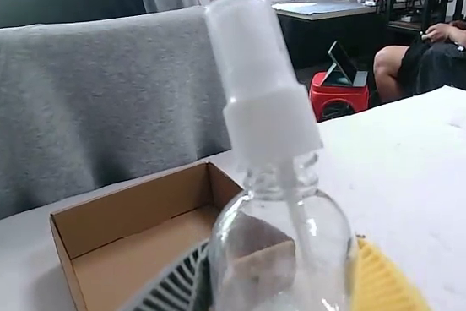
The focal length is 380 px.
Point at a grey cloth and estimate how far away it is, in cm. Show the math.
Position in the image: (95, 95)
Edge pixels: (93, 22), (112, 182)
Span in pixels = √((112 − 93)² + (182 − 22)²) = 161 px
Real span ≈ 19.4 cm
Depth = focal length × real span / span in pixels = 380 × 19.4 / 161 = 45.8 cm
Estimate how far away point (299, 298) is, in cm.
10.3
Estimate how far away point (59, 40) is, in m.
0.398
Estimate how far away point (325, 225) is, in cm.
10.4
